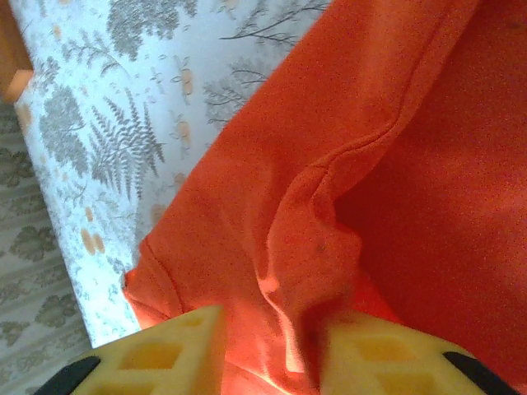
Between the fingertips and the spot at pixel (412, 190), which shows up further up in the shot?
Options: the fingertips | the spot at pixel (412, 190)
the spot at pixel (412, 190)
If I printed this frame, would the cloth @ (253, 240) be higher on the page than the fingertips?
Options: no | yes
yes
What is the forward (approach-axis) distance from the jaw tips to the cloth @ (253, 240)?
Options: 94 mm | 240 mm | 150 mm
94 mm
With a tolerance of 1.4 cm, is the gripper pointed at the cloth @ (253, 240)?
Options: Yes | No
No
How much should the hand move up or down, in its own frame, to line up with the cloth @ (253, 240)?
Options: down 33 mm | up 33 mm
down 33 mm
